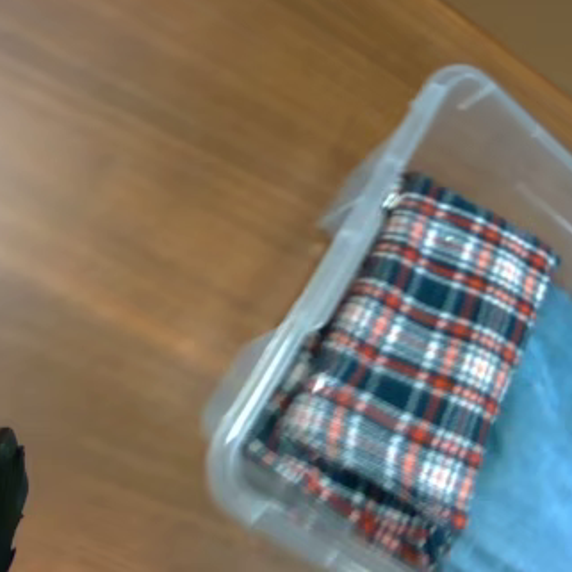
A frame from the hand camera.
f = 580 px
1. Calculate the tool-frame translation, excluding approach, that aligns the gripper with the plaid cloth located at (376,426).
The in-plane displacement from the gripper axis to the plaid cloth located at (376,426) amounts to 1.6 inches to the right and 7.0 inches down.
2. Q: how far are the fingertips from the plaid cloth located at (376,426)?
Around 10.6 inches to the plaid cloth located at (376,426).
